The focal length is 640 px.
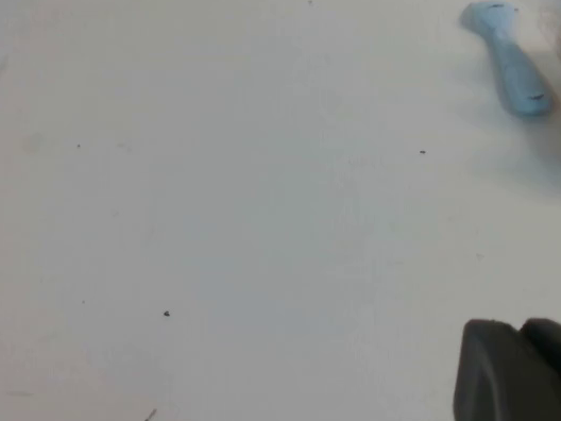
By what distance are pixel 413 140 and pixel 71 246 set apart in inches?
7.71

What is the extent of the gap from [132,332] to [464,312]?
0.466ft

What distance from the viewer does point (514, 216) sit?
0.315 metres

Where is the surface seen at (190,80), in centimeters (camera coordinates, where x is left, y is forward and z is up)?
(6.2, 45.1, 9.0)

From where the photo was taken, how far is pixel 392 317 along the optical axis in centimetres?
27.3

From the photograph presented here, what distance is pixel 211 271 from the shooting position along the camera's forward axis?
303 millimetres

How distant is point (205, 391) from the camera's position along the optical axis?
252mm

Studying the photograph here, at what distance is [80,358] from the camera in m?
0.270

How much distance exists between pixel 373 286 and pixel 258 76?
0.695 feet

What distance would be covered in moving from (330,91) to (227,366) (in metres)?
0.221

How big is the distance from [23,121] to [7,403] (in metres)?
0.225

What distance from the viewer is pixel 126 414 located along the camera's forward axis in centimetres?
24.8

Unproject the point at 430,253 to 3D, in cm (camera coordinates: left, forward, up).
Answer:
(-7.0, 30.0, -2.0)

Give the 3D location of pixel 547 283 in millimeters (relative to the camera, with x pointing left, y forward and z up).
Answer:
(-114, 280, -31)

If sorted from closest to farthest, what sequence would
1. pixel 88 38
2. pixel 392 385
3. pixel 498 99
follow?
1. pixel 392 385
2. pixel 498 99
3. pixel 88 38

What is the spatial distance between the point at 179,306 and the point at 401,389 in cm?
10.4

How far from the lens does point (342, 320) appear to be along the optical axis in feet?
0.897

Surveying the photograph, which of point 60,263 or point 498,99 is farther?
point 498,99

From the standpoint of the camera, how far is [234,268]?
0.303 metres

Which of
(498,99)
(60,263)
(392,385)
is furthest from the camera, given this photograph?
(498,99)

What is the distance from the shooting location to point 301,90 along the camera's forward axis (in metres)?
0.427

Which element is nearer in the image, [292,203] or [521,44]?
[292,203]
